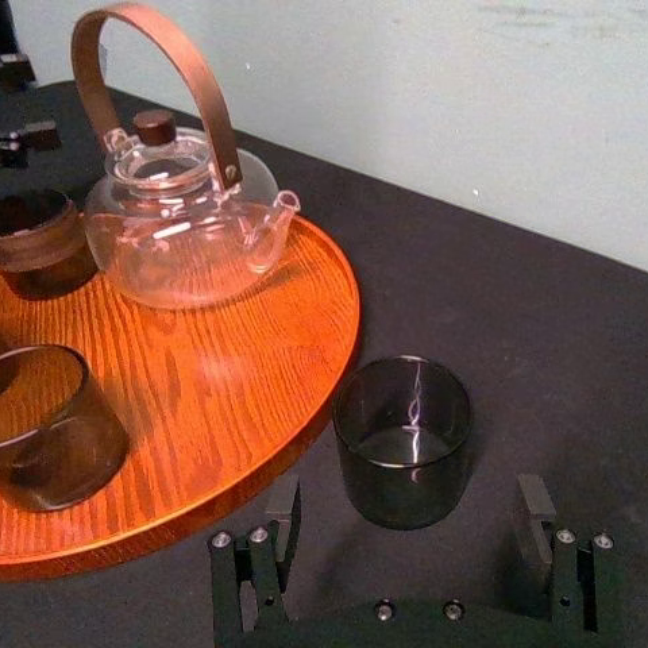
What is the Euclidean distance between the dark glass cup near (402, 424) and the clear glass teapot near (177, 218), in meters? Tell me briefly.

The distance is about 0.198 m.

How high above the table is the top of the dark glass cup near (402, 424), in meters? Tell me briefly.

It reaches 0.056 m.

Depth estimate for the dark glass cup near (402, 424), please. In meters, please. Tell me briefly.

Somewhere near 0.305 m.

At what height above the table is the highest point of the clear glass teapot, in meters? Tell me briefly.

Its top is 0.172 m up.

